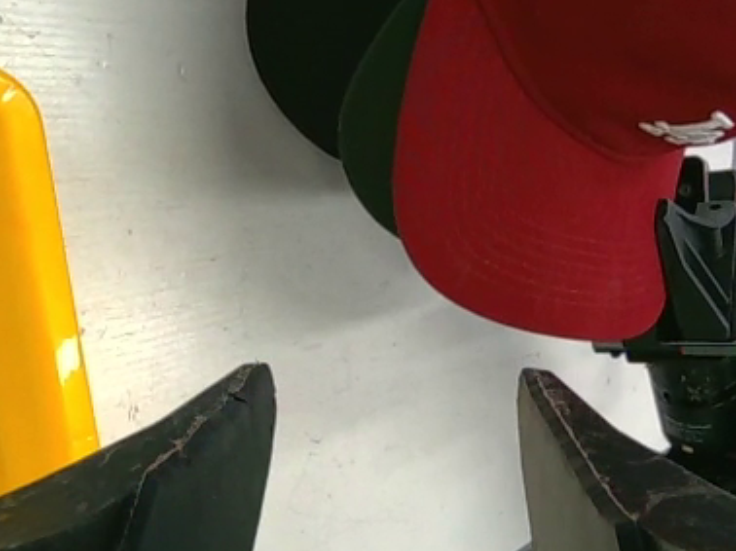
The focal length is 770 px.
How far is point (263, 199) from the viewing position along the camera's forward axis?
0.379m

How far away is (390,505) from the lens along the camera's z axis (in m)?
0.473

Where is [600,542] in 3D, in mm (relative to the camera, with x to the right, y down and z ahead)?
(24, 27, 75)

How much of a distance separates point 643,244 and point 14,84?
0.786 ft

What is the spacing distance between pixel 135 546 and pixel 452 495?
18.10 inches

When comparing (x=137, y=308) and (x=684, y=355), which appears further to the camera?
(x=684, y=355)

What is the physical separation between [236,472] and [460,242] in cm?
18.3

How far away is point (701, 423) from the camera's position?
426 millimetres

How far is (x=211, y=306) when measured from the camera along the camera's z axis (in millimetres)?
368

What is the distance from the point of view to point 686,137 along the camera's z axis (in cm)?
26.7

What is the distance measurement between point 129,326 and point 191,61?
119mm

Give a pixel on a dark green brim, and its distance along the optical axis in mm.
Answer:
[374,117], 284 mm

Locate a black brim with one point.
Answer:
(316, 0)

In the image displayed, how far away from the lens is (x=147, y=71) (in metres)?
0.331

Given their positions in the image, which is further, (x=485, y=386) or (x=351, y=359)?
(x=485, y=386)

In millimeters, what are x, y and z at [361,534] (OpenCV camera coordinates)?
(-4, 157, 459)

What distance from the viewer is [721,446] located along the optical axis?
16.97 inches

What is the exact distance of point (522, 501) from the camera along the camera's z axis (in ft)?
1.892

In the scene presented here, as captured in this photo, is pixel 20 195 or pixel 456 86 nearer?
pixel 20 195
